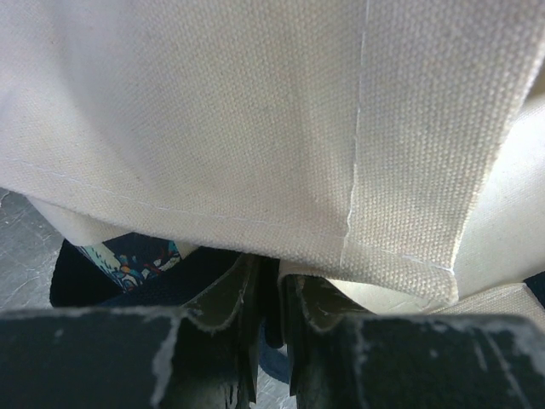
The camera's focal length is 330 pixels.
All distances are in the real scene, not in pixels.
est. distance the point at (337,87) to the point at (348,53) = 0.8 centimetres
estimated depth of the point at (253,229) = 9.8 centimetres
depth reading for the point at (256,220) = 9.9 centimetres
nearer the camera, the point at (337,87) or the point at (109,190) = the point at (337,87)
